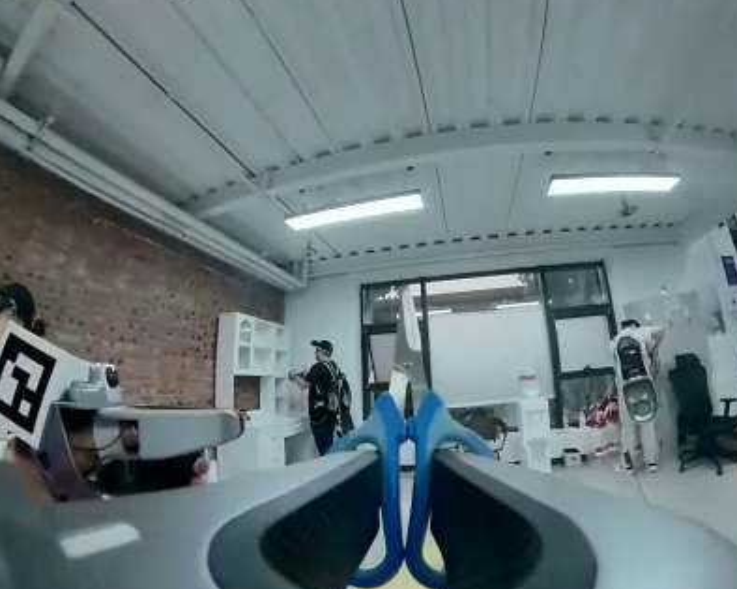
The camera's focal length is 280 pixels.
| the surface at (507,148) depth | 162 cm |
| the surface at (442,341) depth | 349 cm |
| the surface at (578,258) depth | 302 cm |
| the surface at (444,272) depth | 364 cm |
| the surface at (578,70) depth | 111 cm |
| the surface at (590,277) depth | 297 cm |
